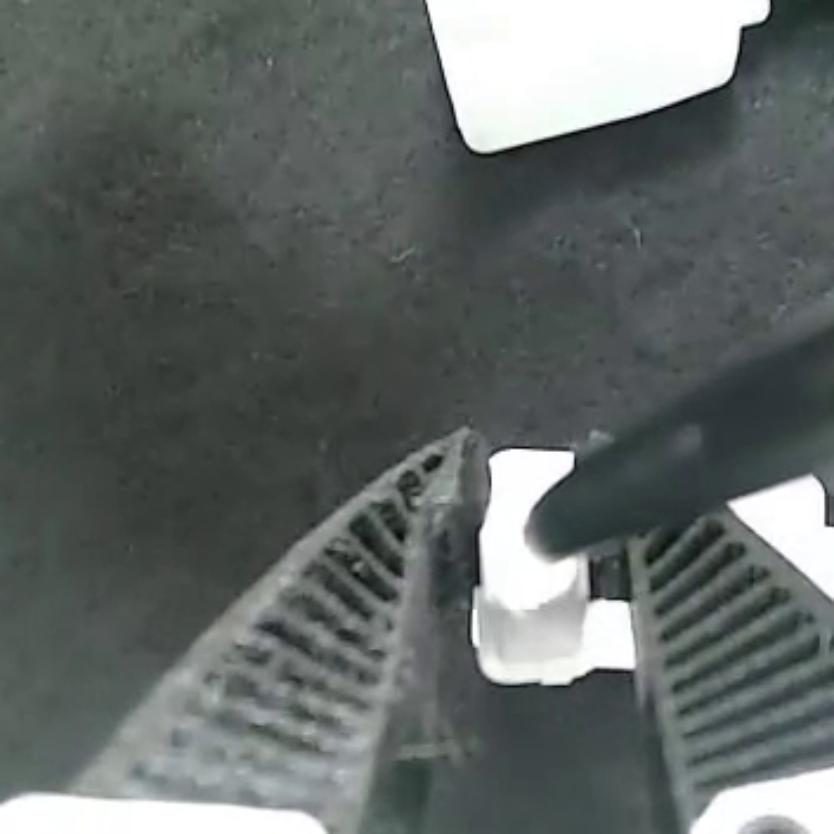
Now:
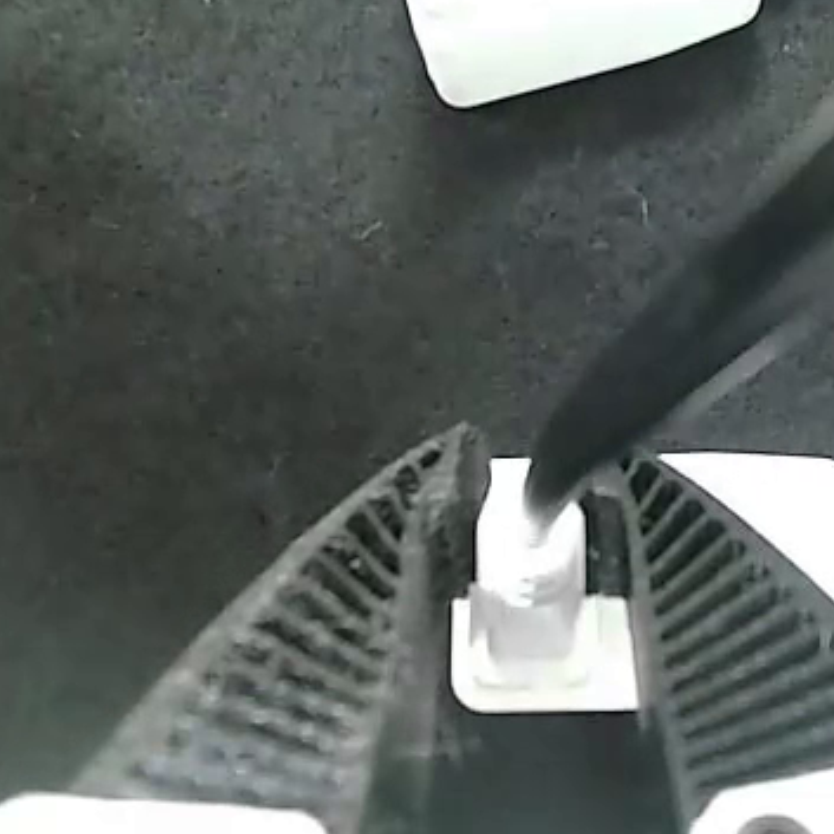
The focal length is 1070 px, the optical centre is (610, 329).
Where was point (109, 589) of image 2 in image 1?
[178, 555]
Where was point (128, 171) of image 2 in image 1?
[202, 204]
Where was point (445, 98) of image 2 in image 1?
[471, 145]
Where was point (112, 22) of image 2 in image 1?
[189, 81]
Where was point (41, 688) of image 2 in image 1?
[117, 639]
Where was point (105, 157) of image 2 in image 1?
[182, 192]
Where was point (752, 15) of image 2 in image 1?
[728, 78]
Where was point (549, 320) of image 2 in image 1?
[555, 329]
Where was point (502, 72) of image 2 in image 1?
[519, 125]
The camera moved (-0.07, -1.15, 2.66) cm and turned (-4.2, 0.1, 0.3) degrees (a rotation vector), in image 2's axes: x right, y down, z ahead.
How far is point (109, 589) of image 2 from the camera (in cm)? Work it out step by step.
In image 1: (178, 555)
Lens distortion: small
Without the rotation = (178, 555) rotated by (4.2, -0.1, -0.3) degrees = (182, 477)
Parallax in y = 477 - 589 = -112 px
Pixels from centre = 477 - 329 = 148 px
Depth = (focal length * move down - pixels from centre * move ahead) / parallax = (1070 * (-1.15) - 148 * 2.66) / (-112) = (-1230.5 - 393.68) / (-112) = -1624.18 / (-112) = 14.5 cm
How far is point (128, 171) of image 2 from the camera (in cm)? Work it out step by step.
In image 1: (202, 204)
Lens distortion: small
Without the rotation = (202, 204) rotated by (4.2, -0.1, -0.3) degrees = (194, 126)
Parallax in x = 194 - 128 = 66 px
Pixels from centre = 194 - 610 = -416 px
Depth = (focal length * move right - pixels from centre * move ahead) / parallax = (1070 * (-0.07) - (-416) * 2.66) / 66 = (-74.9 - (-1106.56)) / 66 = 1031.66 / 66 = 15.6 cm
